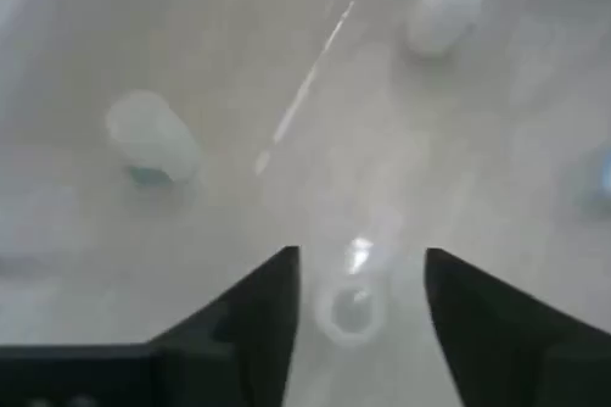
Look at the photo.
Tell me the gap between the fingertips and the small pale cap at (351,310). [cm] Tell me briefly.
The small pale cap at (351,310) sits 13.2 cm from the gripper's fingertips.
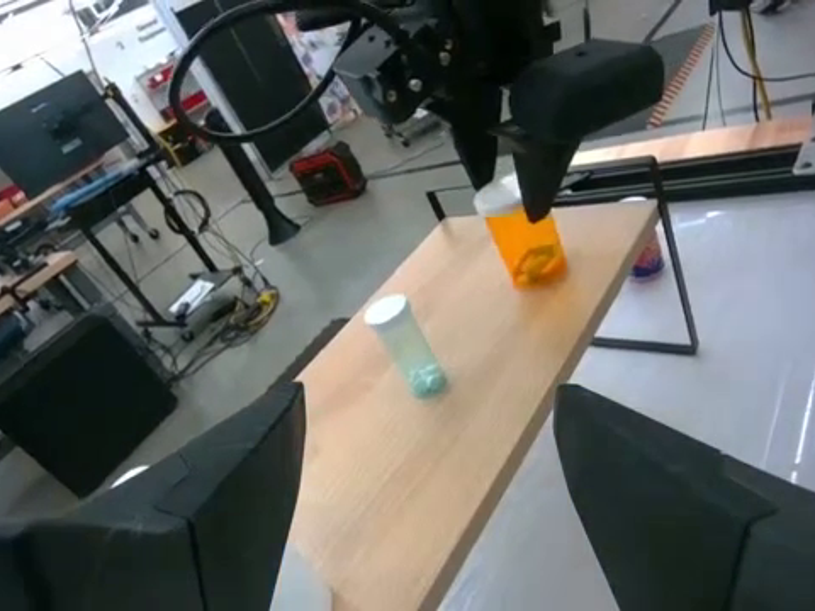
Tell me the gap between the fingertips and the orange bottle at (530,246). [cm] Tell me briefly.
The orange bottle at (530,246) sits 27.1 cm from the gripper's fingertips.
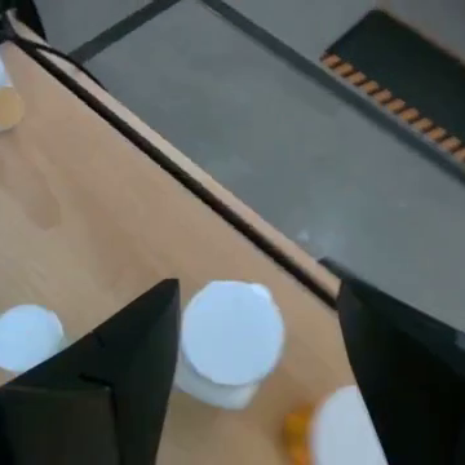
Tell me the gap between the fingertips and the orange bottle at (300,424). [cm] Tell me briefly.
The orange bottle at (300,424) sits 13.4 cm from the gripper's fingertips.
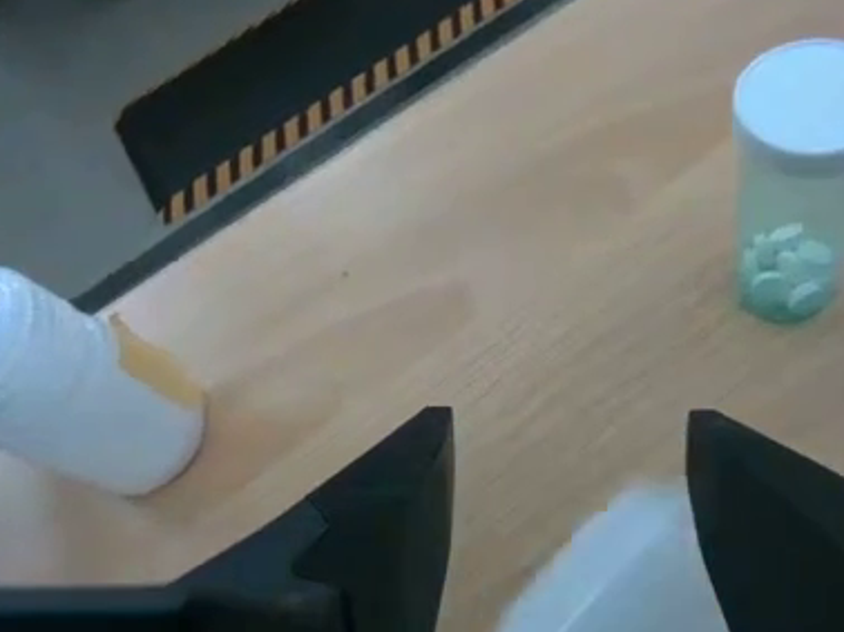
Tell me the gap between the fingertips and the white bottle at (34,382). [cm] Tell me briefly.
The white bottle at (34,382) sits 10.7 cm from the gripper's fingertips.
